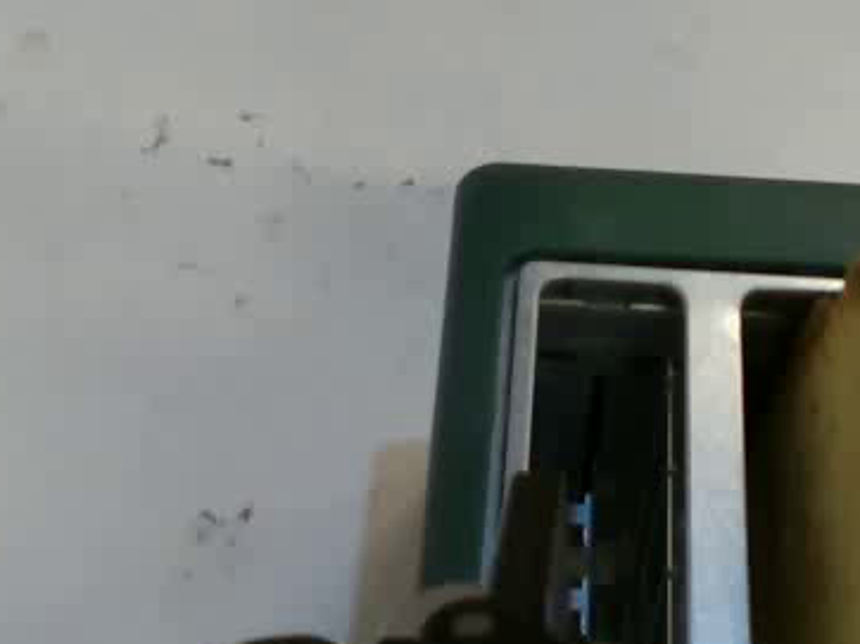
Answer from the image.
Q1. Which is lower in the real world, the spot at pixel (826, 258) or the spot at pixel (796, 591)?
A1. the spot at pixel (796, 591)

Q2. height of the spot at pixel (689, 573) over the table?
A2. 6.2 in

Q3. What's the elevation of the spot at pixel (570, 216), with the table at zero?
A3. 6.2 in

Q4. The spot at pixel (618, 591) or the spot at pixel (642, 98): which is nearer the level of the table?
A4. the spot at pixel (642, 98)

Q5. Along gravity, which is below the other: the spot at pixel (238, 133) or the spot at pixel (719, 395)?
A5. the spot at pixel (238, 133)

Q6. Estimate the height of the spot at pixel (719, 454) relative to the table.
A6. 6.2 in

